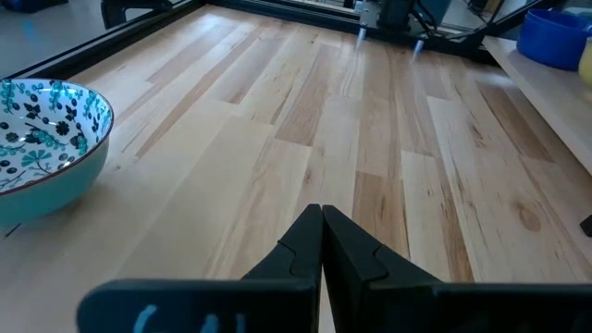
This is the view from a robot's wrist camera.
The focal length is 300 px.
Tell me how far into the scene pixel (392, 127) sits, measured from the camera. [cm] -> 33.5 centimetres
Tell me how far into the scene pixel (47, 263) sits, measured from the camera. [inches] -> 6.6 inches
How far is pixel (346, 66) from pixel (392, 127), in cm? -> 15.8 centimetres
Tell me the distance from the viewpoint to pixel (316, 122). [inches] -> 12.6 inches
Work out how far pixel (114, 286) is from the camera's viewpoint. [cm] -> 3.4 centimetres
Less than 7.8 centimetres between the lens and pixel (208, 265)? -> no
